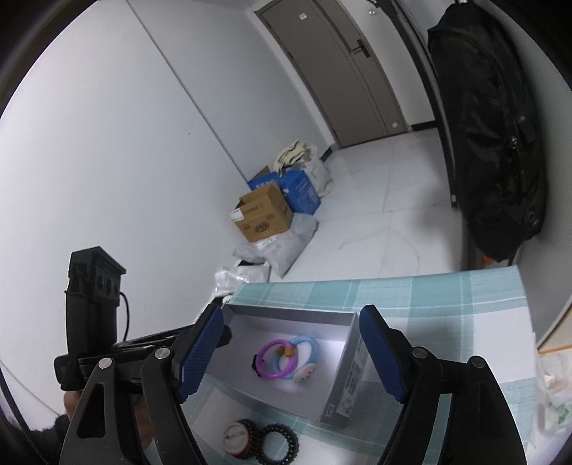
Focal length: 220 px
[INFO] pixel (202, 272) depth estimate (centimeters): 106.4
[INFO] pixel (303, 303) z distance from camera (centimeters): 30.1
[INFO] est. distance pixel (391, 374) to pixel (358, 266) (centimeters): 85.4
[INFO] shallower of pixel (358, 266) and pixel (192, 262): pixel (358, 266)
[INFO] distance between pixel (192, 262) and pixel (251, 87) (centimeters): 140.9
